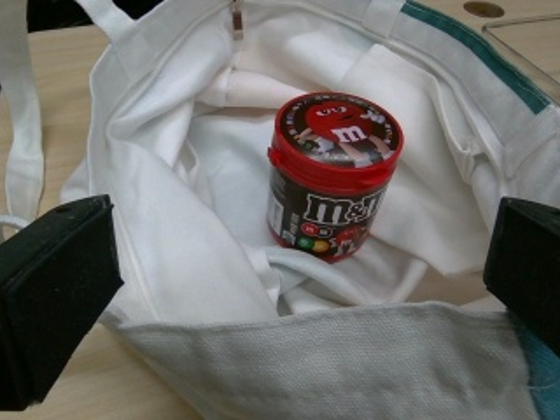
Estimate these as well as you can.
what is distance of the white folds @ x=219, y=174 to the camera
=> 27.8cm.
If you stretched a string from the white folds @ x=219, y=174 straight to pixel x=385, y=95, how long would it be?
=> 13.2cm.
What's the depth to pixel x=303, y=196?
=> 18.6cm.
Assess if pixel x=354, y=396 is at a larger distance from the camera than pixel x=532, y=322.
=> Yes.
